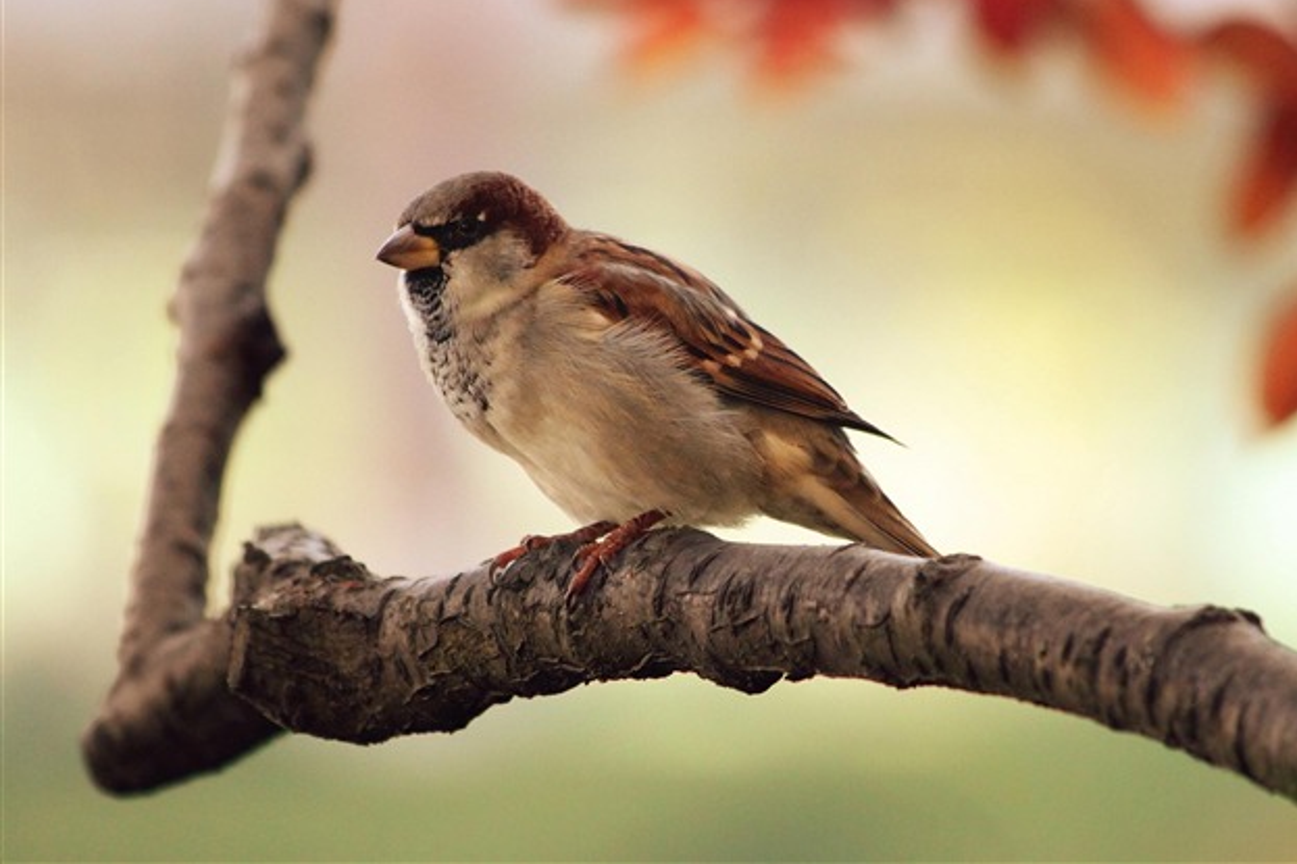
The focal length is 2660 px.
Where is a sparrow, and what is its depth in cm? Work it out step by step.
Position in the image: (623, 377)
Edge pixels: (390, 236), (931, 556)
Apparent size = √((931 - 390)² + (556 - 236)²) = 629 px
Real size ≈ 14.9 cm
Distance = focal length · real size / apparent size = 2660 · 14.9 / 629 = 63.0 cm
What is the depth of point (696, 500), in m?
0.625
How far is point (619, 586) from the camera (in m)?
0.518
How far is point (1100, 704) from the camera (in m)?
0.431
